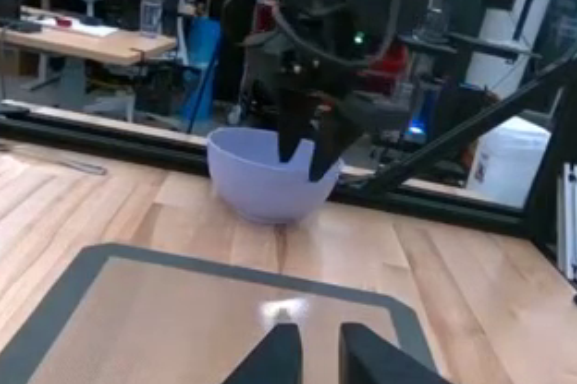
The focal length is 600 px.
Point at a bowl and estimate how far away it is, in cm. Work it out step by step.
Position in the image: (267, 189)
Endpoints: (210, 163), (330, 194)
Apparent size = √((330 - 210)² + (194 - 163)²) = 124 px
Actual size ≈ 12.9 cm
Distance from the camera = focal length × actual size / apparent size = 600 × 12.9 / 124 = 62.4 cm
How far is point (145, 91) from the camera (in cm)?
252.7
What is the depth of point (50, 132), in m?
0.75
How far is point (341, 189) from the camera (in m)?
0.77
